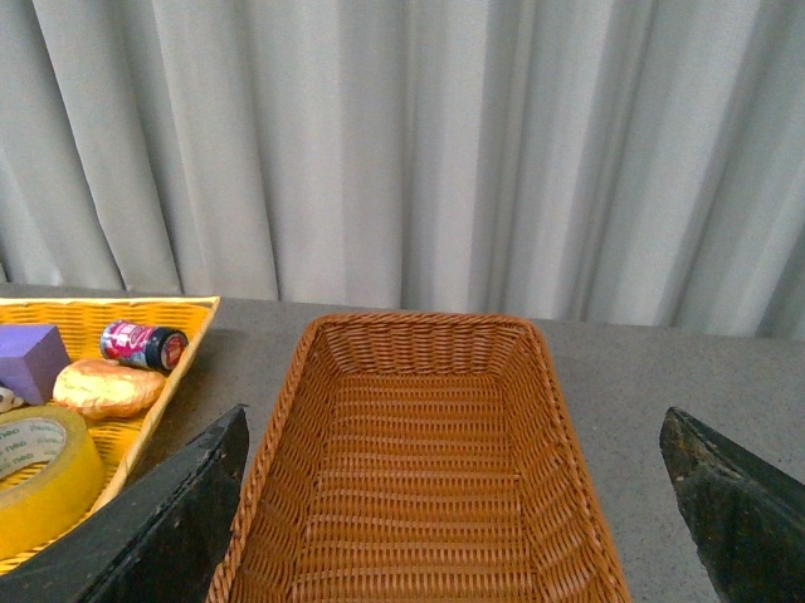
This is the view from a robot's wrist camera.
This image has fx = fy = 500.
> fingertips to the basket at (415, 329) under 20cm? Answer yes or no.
No
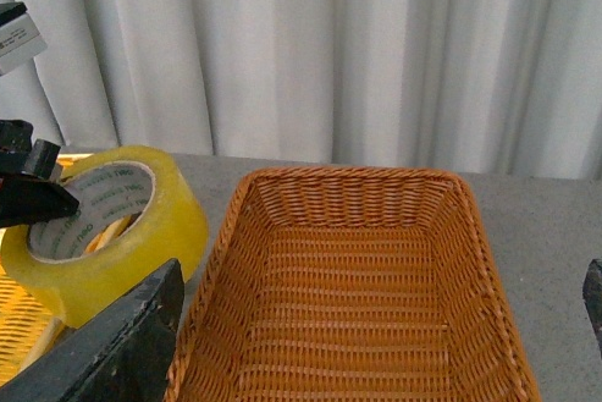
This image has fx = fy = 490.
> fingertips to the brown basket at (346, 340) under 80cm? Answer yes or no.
Yes
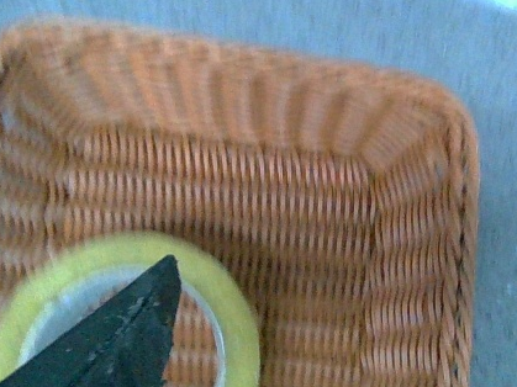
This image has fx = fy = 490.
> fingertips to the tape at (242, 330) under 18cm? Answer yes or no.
Yes
